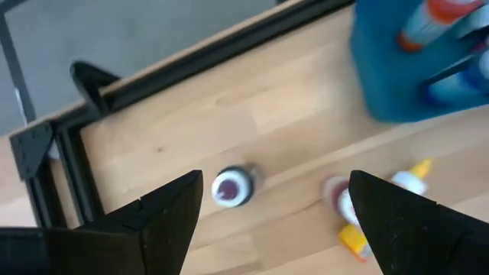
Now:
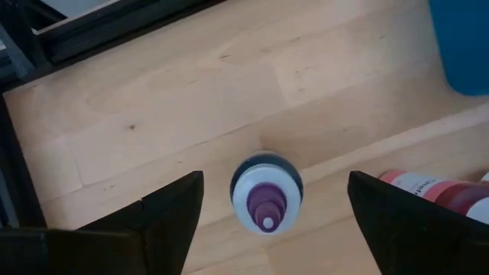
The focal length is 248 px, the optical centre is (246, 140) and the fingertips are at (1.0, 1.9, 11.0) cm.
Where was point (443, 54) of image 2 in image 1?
[366, 94]
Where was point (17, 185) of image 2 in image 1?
[89, 189]
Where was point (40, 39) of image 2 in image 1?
[105, 97]
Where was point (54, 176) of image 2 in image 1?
[111, 183]
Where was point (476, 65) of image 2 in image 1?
[386, 102]
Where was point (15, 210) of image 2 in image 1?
[89, 204]
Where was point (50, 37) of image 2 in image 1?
[110, 96]
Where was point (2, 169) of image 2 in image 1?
[81, 179]
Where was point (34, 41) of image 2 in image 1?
[102, 99]
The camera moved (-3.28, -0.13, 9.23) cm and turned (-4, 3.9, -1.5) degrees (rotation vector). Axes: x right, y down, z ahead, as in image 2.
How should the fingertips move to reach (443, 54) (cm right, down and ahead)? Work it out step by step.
In image 1: (366, 94)
Lens distortion: small
Corrected for the turn = (366, 94) rotated by (4, -3.9, 1.5) degrees = (349, 80)
Disparity in x = 349 - 443 = -94 px
Pixels from centre = 349 - 246 = 103 px
Depth = (focal length * move right - pixels from centre * move ahead) / disparity = (248 * (-3.28) - 103 * 9.23) / (-94) = (-813.44 - 950.69) / (-94) = -1764.13 / (-94) = 18.8 cm
Right of the camera = (x - centre x) * depth / focal length = (443 - 246) * 18.8 / 248 = 14.9 cm
Down from the camera = (y - centre y) * depth / focal length = (54 - 140) * 18.8 / 248 = -6.5 cm
Offset = (right, down, depth) - fingertips = (14.9, -6.5, 18.8) - (1.0, 1.9, 11.0) = (13.9, -8.4, 7.8) cm
Is that point where the fingertips would close? no
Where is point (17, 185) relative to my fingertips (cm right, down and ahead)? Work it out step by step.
In image 1: (89, 189)
Lens distortion: small
Corrected for the turn = (89, 189) rotated by (4, -3.9, 1.5) degrees = (65, 169)
Disparity in x = 65 - 17 = 48 px
Pixels from centre = 65 - 246 = -181 px
Depth = (focal length * move right - pixels from centre * move ahead) / disparity = (248 * (-3.28) - (-181) * 9.23) / 48 = (-813.44 - (-1670.63)) / 48 = 857.19 / 48 = 17.9 cm
Right of the camera ≈ -16.8 cm
Down from the camera ≈ 3.3 cm
Offset = (right, down, depth) - fingertips = (-16.8, 3.3, 17.9) - (1.0, 1.9, 11.0) = (-17.8, 1.4, 6.9) cm
Is that point where the fingertips would close? no
